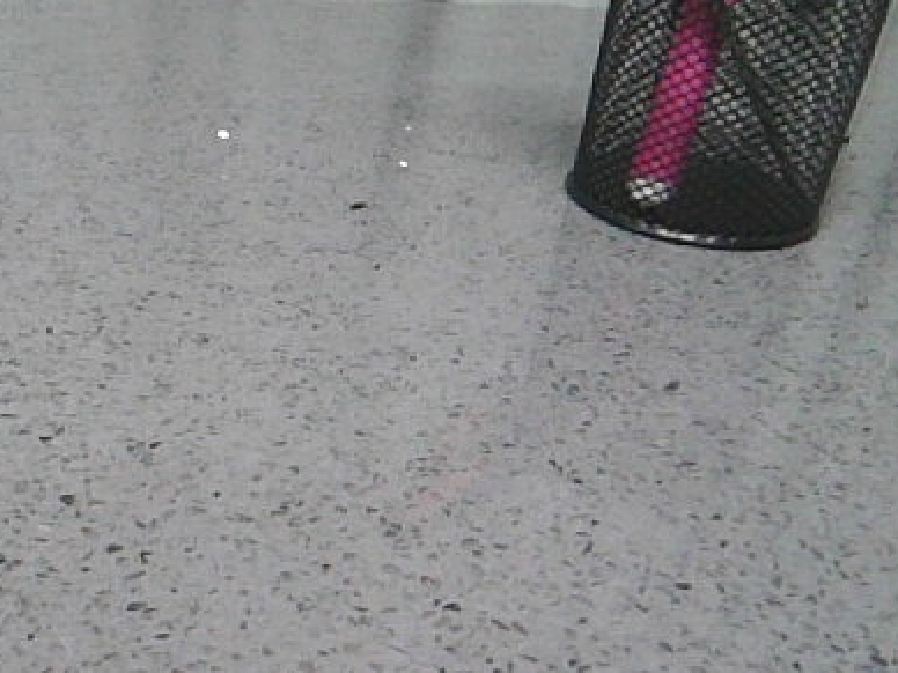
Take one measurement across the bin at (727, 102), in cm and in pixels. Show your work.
Physical size ≈ 7.3 cm
Edges: (597, 59), (849, 117)
Size in the image = √((849 - 597)² + (117 - 59)²) = 259 px
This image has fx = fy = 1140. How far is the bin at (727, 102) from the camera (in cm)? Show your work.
Distance = focal length · physical size / size in the image = 1140 · 7.3 / 259 = 32.1 cm
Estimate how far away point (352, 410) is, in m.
0.255
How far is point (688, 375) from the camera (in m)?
0.277
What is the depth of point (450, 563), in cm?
21.3
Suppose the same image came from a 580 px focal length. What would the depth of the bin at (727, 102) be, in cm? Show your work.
Distance = focal length · physical size / size in the image = 580 · 7.3 / 259 = 16.3 cm
